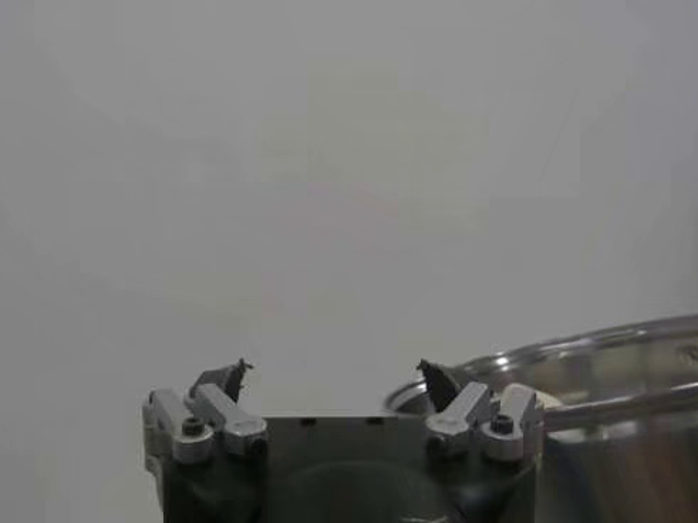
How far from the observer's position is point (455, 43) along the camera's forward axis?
799 millimetres

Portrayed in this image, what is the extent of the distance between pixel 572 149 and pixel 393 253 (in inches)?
14.64

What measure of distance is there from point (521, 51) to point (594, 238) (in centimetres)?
34.1

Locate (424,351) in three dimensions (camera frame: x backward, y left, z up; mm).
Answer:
(-719, -112, -137)

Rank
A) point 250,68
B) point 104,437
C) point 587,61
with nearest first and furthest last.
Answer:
1. point 104,437
2. point 250,68
3. point 587,61

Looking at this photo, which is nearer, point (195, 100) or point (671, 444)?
point (671, 444)

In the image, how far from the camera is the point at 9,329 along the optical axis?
1.937 ft

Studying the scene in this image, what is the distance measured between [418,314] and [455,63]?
16.64 inches

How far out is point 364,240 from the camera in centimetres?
72.1

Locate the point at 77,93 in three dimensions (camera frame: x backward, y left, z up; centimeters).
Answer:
(-64.6, 39.6, 24.5)

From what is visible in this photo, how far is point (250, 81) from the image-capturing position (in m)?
0.710

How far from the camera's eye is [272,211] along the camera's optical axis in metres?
0.694

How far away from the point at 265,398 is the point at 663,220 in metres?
0.737

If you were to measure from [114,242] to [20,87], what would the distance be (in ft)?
0.859

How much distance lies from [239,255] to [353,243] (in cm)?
17.2

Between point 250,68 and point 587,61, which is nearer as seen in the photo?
point 250,68

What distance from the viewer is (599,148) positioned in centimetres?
84.1

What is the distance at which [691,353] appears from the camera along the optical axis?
1.337 ft

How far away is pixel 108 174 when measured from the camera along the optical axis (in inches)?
25.38

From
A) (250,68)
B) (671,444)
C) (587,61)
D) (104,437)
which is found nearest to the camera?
(671,444)

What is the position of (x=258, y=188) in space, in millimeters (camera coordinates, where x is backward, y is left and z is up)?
(-693, 138, 109)

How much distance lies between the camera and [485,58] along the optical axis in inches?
31.84
